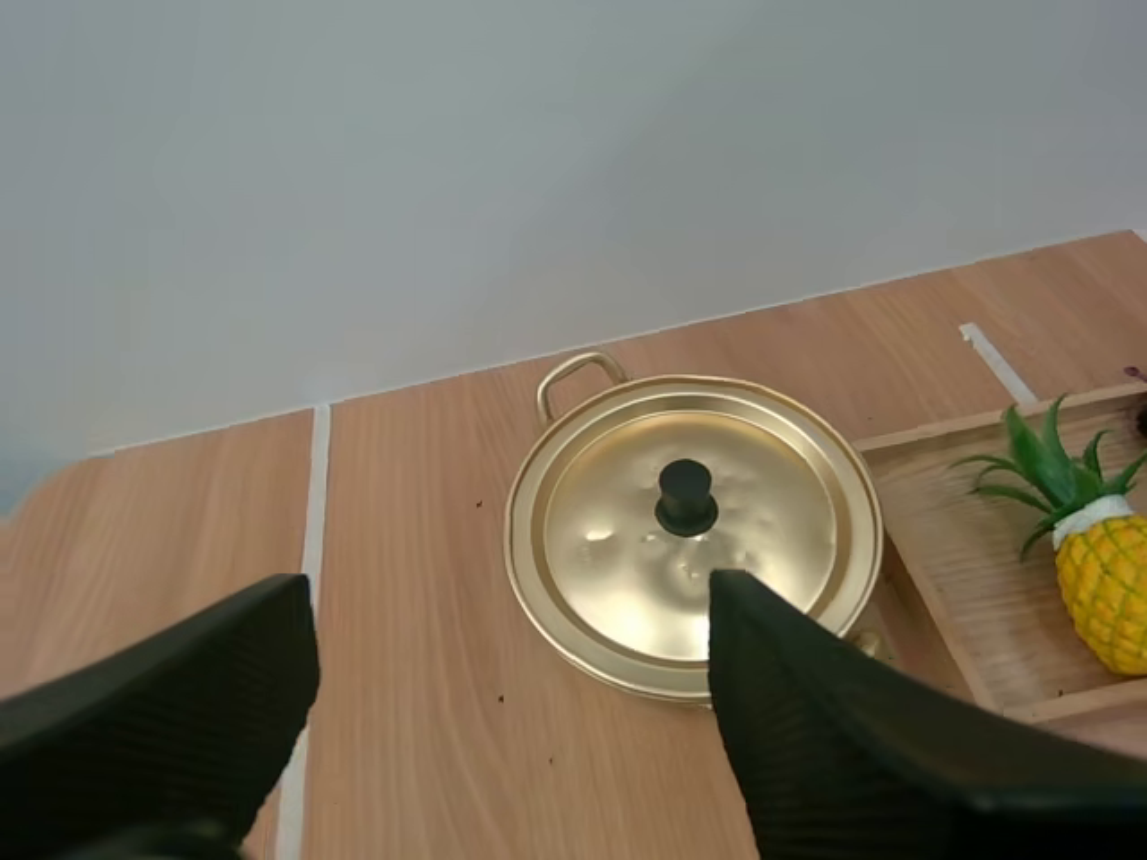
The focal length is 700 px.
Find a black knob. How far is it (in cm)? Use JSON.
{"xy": [687, 497], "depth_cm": 29.5}
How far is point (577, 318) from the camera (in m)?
0.485
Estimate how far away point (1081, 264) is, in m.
0.491
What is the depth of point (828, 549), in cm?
30.2
